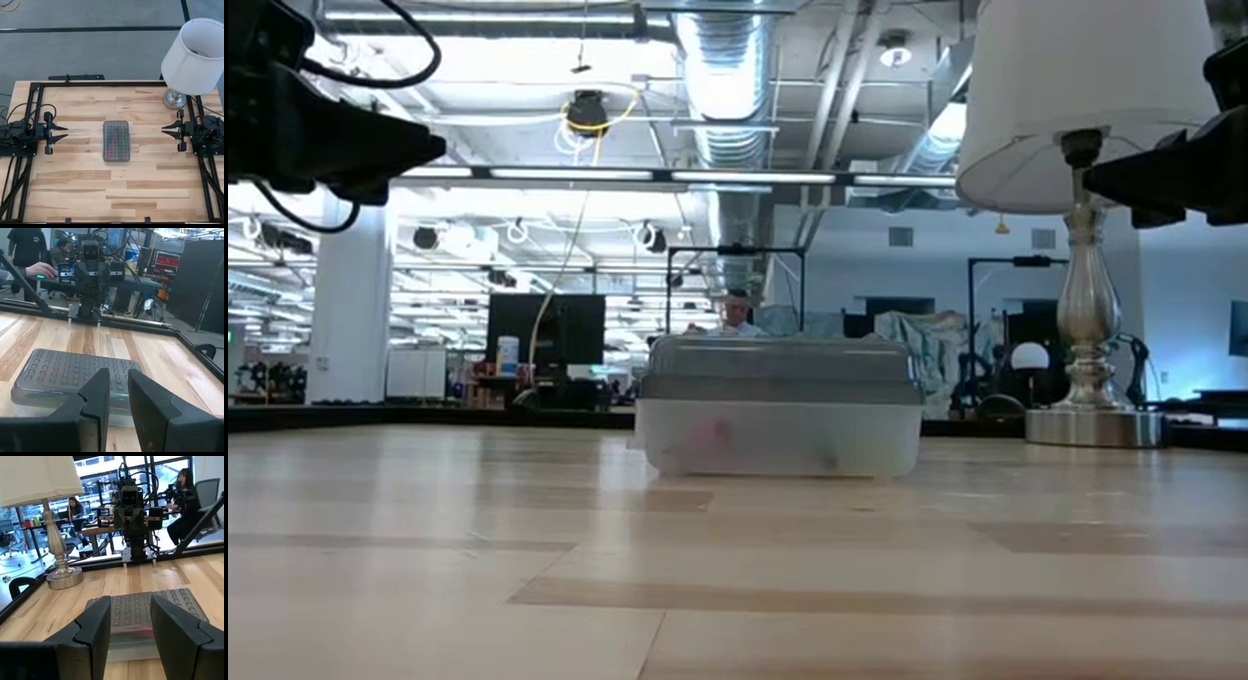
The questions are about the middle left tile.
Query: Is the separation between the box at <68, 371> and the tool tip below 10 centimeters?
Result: No.
